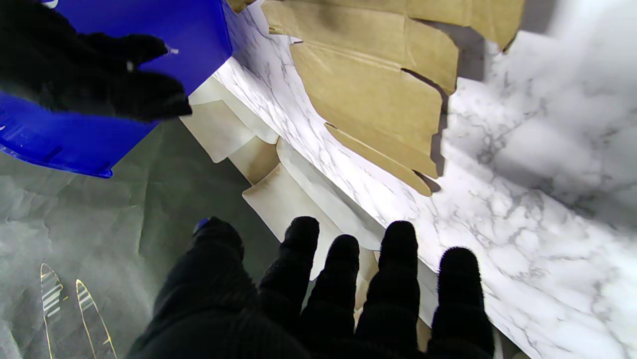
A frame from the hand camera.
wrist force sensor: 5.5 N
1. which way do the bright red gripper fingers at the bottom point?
they're black, pointing up
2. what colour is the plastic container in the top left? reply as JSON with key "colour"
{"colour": "blue"}
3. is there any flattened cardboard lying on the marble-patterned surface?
Yes, there's flattened brown cardboard on it.
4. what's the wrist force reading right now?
The wrist force sensor reads 5.5 N.
5. How do the bin located at <100, 124> and the cardboard located at <369, 85> compare, which is closer to the camera?
The cardboard.
6. How far away from the viewer does the point at <418, 33> sit?
13.9 centimetres.
